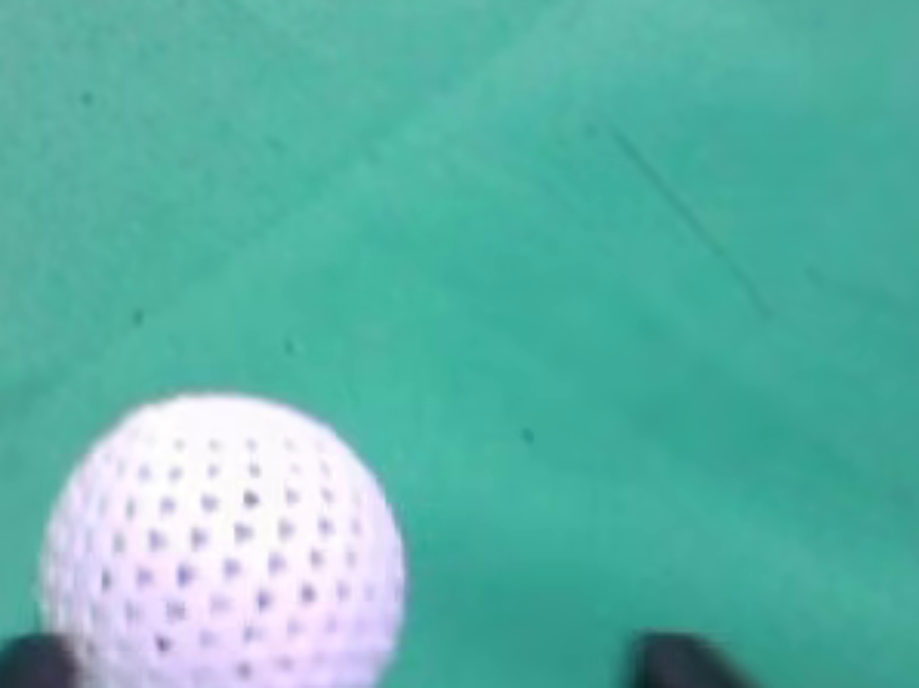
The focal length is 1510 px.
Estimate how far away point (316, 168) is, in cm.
20.0
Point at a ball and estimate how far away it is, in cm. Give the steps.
Pixel: (223, 584)
Edges: (41, 584), (405, 584)
Size in pixels = 405 - 41 = 364 px
Actual size ≈ 3.9 cm
Distance from the camera = focal length * actual size / size in pixels = 1510 * 3.9 / 364 = 16.2 cm
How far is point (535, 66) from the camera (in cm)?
20.1
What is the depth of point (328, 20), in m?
0.20
